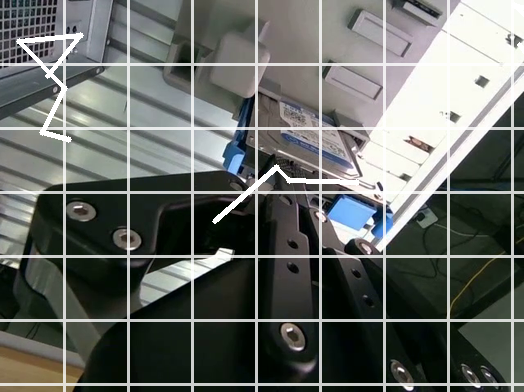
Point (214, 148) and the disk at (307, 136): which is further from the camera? point (214, 148)
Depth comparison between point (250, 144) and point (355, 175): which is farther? point (355, 175)
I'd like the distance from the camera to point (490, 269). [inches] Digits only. 60
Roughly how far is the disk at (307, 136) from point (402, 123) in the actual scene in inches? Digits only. 6
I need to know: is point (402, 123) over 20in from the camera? No
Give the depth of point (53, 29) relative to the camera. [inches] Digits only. 10
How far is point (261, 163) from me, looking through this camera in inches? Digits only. 8
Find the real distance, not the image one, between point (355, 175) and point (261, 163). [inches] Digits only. 3
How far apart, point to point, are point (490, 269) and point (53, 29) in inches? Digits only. 73
